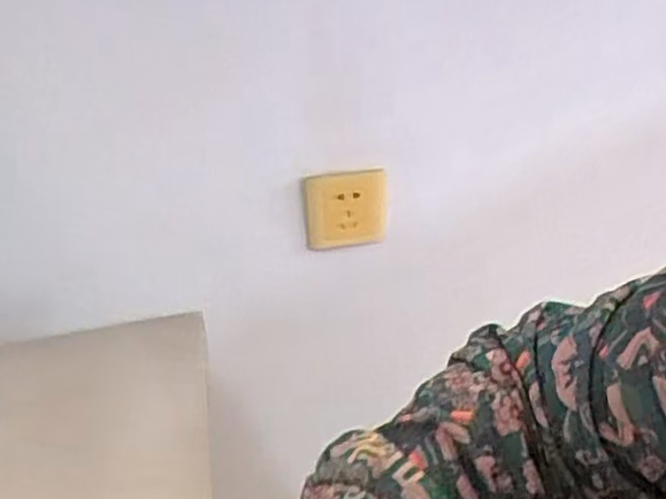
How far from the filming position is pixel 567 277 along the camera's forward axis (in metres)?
1.010

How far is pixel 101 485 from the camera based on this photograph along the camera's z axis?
16.40 inches

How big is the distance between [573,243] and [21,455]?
2.370ft

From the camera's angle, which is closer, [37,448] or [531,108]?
[37,448]

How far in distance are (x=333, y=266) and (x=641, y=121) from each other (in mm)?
390

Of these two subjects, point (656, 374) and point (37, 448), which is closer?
point (656, 374)

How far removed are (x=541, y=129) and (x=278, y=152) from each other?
0.311m

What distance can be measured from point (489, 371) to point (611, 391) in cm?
6.7

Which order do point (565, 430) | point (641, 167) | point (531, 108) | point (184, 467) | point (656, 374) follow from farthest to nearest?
point (641, 167), point (531, 108), point (184, 467), point (565, 430), point (656, 374)

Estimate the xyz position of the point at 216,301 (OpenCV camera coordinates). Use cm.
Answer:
(-12.8, 5.8, 86.2)

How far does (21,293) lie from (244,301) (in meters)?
0.232

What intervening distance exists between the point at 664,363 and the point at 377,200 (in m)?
0.555

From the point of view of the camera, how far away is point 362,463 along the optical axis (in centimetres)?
32.5

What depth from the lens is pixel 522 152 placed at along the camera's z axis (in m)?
0.871

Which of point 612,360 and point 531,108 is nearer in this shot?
point 612,360

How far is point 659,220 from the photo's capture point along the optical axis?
96.5cm

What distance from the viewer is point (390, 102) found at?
726 millimetres

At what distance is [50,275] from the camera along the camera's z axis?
820mm

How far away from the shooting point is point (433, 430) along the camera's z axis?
347 mm

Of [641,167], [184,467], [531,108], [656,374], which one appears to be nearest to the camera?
[656,374]

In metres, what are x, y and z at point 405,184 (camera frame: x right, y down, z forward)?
(0.078, -0.070, 0.829)

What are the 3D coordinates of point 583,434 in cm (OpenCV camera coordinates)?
(10.7, 7.9, 32.5)

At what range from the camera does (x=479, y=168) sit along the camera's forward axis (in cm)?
85.4
